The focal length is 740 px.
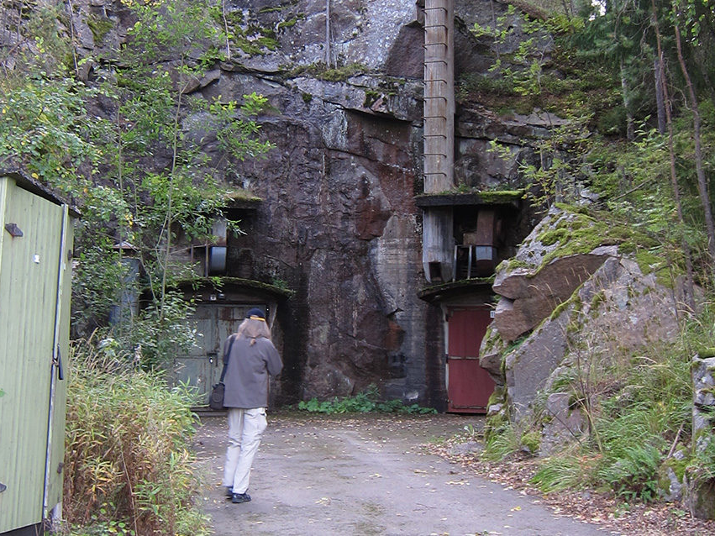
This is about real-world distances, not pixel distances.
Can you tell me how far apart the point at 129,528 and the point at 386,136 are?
1279 centimetres

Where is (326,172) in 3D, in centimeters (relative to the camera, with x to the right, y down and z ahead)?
(-68, -209, 1630)

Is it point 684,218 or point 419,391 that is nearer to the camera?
point 684,218

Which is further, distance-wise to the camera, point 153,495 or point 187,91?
point 187,91

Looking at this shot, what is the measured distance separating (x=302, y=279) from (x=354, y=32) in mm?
5854

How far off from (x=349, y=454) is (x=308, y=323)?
6.57 metres

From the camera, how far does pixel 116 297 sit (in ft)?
27.4

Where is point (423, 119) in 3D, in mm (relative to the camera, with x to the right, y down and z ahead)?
(1418, -3174, 15977)

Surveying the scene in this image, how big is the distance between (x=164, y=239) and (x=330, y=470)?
3.86 meters

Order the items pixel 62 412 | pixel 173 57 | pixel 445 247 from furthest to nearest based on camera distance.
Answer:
pixel 445 247 → pixel 173 57 → pixel 62 412

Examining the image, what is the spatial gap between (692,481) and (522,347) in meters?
3.70

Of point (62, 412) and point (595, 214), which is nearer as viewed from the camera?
point (62, 412)

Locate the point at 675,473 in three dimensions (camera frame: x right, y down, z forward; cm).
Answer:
(245, 158, 580)

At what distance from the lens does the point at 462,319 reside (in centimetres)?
1506

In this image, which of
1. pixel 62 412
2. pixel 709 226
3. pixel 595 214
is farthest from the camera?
pixel 595 214

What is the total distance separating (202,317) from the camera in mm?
15076

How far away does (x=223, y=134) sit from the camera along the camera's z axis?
9.65 m

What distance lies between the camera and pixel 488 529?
5.49m

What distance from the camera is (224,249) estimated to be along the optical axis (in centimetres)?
1487

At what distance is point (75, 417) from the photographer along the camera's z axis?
483cm

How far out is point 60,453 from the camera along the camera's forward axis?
4.42 meters

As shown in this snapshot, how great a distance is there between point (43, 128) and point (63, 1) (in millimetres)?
4220

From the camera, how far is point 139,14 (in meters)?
9.23
